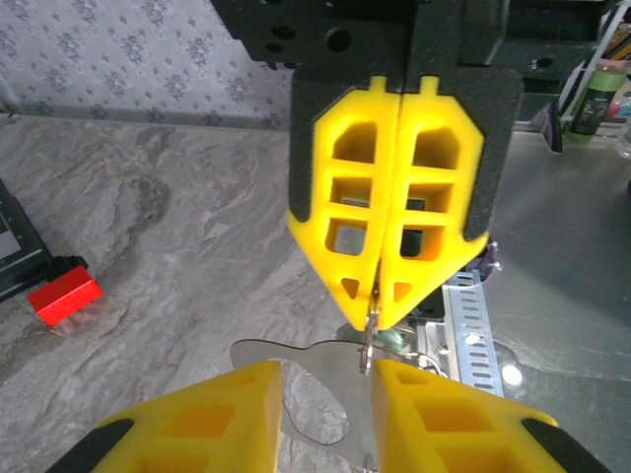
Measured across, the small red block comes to 0.04 m.
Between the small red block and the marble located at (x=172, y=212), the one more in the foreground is the small red block.
